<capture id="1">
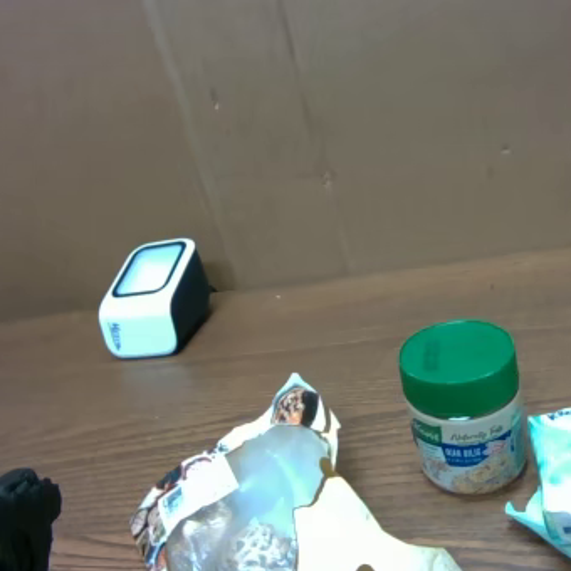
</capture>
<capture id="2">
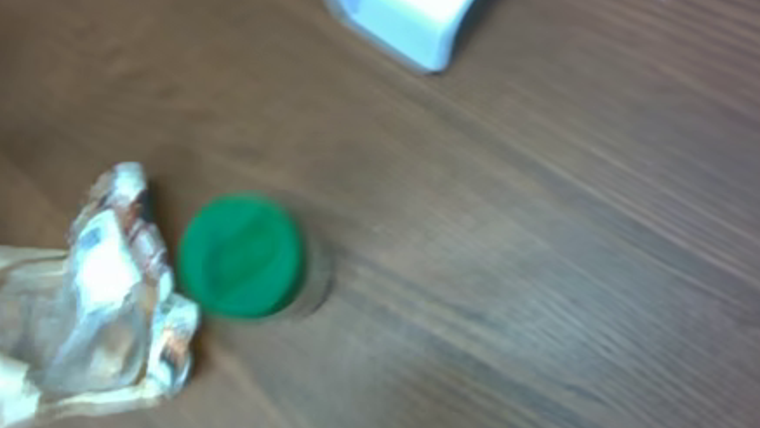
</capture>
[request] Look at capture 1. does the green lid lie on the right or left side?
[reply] right
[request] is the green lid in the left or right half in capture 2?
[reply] left
